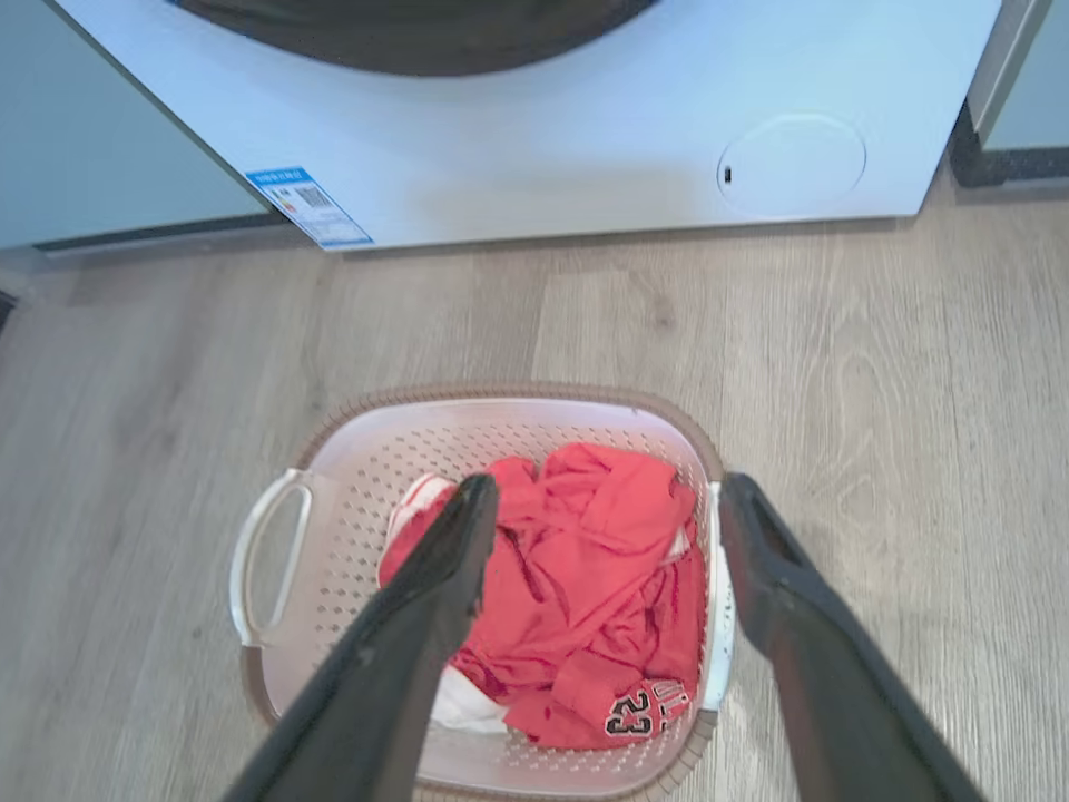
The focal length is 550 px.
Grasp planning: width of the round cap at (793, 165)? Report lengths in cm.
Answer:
11.0 centimeters
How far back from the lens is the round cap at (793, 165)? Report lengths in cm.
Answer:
42.5 centimeters
